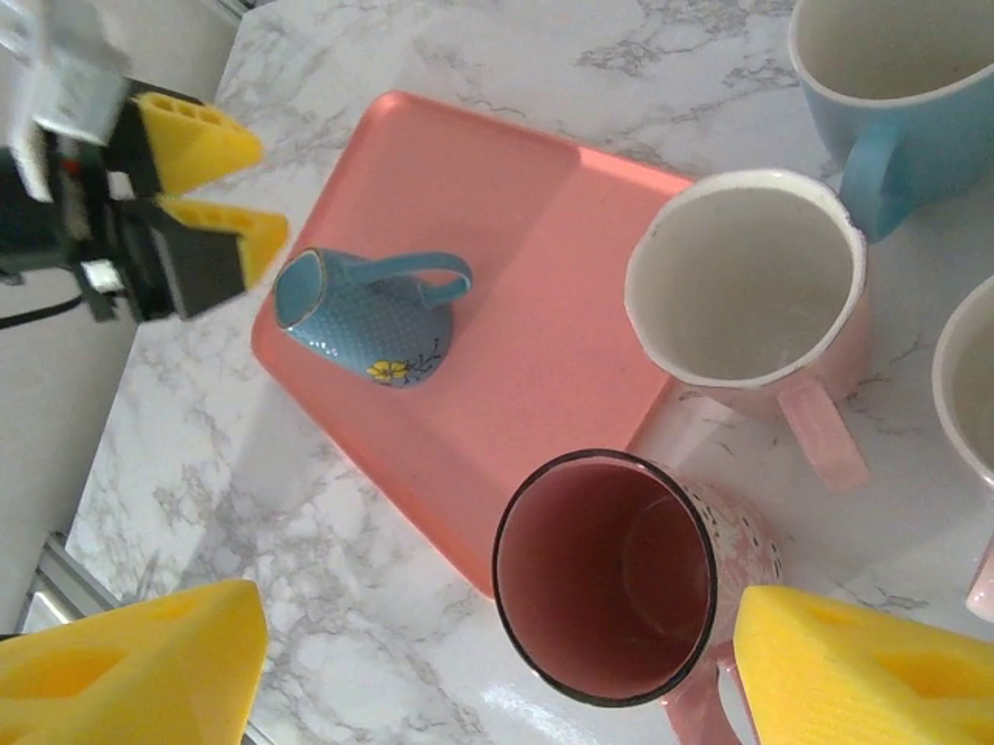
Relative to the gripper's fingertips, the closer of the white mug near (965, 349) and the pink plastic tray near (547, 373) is the white mug.
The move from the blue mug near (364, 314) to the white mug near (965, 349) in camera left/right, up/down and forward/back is 9.1 inches right, 1.2 inches down and 7.5 inches back.
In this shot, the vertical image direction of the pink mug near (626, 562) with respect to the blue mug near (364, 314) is down.
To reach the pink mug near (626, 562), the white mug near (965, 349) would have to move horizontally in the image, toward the left.
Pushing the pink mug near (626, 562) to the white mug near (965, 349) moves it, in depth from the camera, closer
